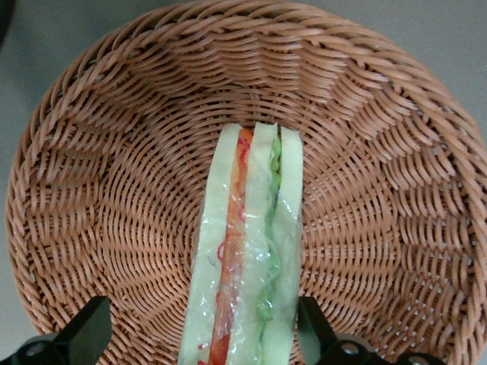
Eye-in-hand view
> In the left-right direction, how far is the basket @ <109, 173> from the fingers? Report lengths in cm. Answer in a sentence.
I need to move sideways to line up with the basket @ <109, 173>, and the move is 7.5 centimeters to the left.
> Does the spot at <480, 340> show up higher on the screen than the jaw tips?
No.
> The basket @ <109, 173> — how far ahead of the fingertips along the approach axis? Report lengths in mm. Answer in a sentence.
Along the tool axis, the basket @ <109, 173> sits beyond the tool tip by 79 millimeters.
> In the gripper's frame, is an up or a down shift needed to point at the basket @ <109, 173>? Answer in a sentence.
In the gripper's own frame, pointing straight at the basket @ <109, 173> requires the gripper to move up.
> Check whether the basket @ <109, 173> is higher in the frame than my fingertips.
Yes.
